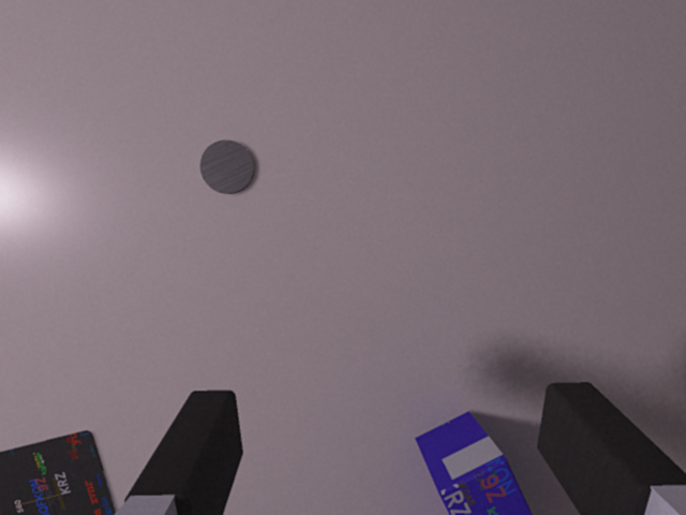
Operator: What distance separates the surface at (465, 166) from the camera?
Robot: The surface at (465, 166) has a depth from the camera of 17 cm.
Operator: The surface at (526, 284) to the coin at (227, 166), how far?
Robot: distance from the surface at (526, 284) to the coin at (227, 166) is roughly 16 cm
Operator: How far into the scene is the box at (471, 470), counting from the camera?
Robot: The estimated depth of the box at (471, 470) from the camera is 15 cm.
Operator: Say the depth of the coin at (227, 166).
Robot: The photo places the coin at (227, 166) at a depth of 17 cm.
